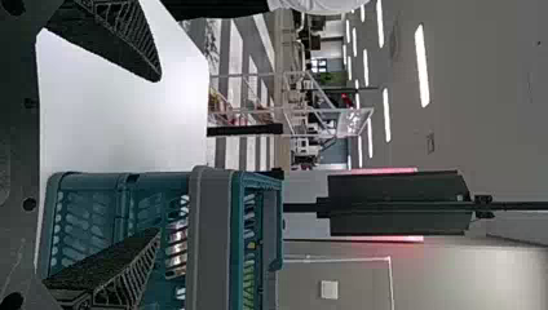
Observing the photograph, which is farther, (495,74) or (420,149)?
(420,149)

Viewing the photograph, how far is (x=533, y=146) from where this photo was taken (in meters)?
2.17

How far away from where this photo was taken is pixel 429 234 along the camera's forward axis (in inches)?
58.95

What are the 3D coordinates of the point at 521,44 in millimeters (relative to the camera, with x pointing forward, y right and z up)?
(2376, 2118, 938)

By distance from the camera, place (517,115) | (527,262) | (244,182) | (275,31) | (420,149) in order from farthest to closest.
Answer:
(275,31)
(420,149)
(517,115)
(527,262)
(244,182)

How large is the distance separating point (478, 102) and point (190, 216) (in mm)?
3469

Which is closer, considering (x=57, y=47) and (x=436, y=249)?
(x=57, y=47)

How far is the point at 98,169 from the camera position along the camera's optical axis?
0.42m

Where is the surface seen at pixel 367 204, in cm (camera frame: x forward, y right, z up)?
(143.3, 48.0, -26.1)

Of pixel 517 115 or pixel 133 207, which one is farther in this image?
pixel 517 115

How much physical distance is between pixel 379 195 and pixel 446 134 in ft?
8.46

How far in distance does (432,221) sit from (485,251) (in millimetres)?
922

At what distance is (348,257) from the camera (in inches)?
83.93

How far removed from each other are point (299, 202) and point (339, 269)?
59.1 centimetres

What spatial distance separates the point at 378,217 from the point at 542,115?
5.717ft

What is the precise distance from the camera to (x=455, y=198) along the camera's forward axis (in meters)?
1.38

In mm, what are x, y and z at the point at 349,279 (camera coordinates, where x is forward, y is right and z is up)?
(2098, 568, -949)

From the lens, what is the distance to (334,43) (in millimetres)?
6148

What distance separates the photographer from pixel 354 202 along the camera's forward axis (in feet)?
4.75

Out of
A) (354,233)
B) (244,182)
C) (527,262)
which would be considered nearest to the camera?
(244,182)

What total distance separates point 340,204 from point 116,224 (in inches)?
49.95

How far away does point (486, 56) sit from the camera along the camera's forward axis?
9.276 ft

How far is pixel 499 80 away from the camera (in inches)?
102.40
